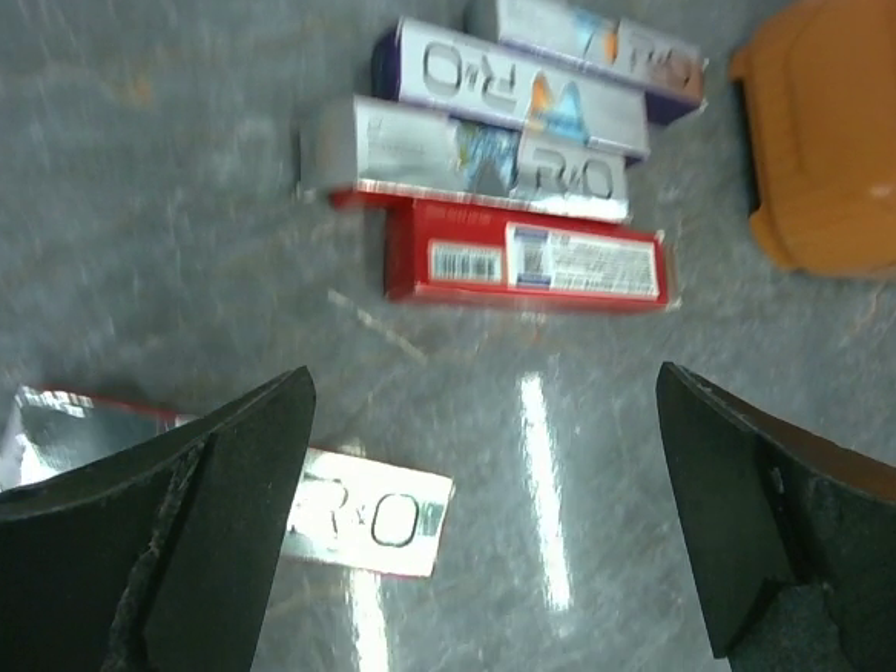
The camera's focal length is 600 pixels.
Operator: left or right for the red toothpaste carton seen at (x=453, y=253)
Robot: left
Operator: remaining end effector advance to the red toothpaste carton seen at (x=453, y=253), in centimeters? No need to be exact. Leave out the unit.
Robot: 15
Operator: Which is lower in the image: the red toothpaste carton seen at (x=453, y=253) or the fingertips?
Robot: the fingertips
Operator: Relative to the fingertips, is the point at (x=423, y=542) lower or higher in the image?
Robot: lower
